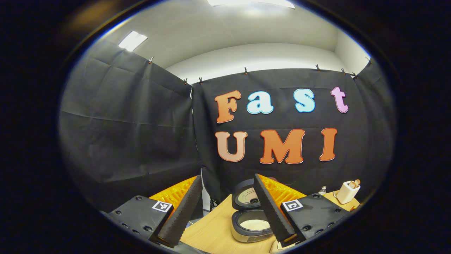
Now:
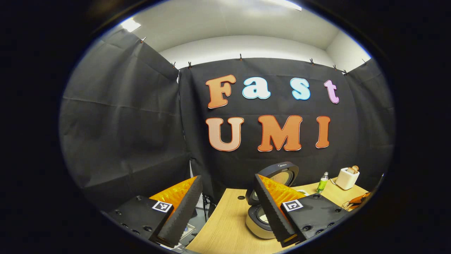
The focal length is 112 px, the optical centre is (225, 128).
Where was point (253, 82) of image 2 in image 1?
[257, 97]
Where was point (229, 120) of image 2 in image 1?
[234, 134]
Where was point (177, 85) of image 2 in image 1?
[190, 100]
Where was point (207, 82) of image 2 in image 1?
[215, 98]
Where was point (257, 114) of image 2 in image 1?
[260, 129]
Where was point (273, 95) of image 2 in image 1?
[276, 109]
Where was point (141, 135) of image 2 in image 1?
[157, 146]
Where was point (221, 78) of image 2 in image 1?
[228, 94]
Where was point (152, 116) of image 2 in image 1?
[167, 130]
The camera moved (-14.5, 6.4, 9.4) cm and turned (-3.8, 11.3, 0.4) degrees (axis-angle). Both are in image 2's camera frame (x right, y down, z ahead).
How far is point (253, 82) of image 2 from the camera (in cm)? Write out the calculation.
Match in image 1: (257, 97)
Lens distortion: too large to triangulate
Depth by eye ≈ 89.5 cm
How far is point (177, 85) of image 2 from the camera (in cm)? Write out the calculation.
Match in image 1: (190, 100)
Lens distortion: too large to triangulate
Depth by eye ≈ 101.2 cm
